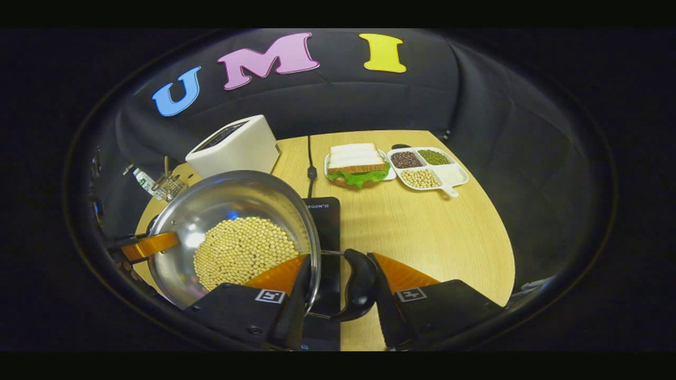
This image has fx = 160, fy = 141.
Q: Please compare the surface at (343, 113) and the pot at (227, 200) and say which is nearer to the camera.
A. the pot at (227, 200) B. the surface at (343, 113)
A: A.
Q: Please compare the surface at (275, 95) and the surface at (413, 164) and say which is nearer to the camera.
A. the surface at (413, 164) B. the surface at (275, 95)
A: A.
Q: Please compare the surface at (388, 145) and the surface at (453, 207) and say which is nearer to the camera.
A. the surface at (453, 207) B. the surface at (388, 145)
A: A.
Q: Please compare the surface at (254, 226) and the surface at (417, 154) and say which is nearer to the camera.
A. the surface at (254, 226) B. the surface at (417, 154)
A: A.
